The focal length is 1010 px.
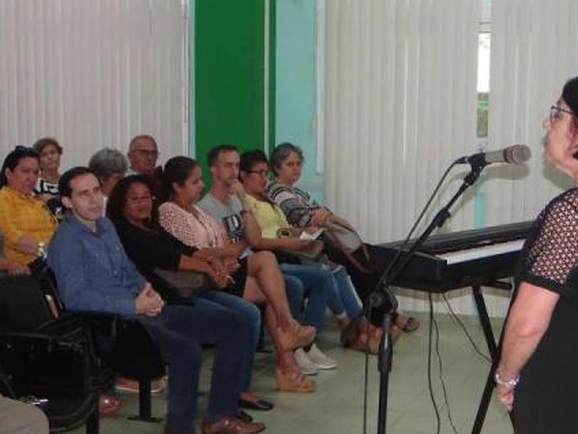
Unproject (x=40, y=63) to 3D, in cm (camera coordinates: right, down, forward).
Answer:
(-193, -119, 779)

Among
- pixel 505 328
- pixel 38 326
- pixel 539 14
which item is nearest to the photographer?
pixel 505 328

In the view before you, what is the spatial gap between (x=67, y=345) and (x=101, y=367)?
0.53 metres

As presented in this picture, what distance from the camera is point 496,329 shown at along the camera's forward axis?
6.83 meters

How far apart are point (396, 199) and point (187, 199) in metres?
2.36

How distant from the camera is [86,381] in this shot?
361 centimetres

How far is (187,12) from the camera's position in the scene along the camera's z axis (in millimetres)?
7420

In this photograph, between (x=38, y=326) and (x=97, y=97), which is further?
(x=97, y=97)

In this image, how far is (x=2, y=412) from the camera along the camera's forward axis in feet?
9.99

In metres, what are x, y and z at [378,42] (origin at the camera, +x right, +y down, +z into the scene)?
(0.61, -1.20, 7.00)

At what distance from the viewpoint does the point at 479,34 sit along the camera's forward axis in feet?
22.4

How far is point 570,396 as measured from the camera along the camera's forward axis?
201 cm

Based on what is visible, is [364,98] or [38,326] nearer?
[38,326]

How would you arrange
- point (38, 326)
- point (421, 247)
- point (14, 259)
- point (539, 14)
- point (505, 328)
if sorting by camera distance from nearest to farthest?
1. point (505, 328)
2. point (421, 247)
3. point (38, 326)
4. point (14, 259)
5. point (539, 14)

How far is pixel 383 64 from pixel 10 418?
4549mm

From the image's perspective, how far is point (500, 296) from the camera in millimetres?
6861

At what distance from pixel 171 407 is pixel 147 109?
386 cm

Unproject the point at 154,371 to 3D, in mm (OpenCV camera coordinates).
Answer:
(-556, 641, 4170)

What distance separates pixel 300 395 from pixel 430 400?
0.63 m

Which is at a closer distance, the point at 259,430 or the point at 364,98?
the point at 259,430

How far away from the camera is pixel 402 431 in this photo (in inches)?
174

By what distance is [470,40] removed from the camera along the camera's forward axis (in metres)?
6.82

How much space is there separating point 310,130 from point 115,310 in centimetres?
354
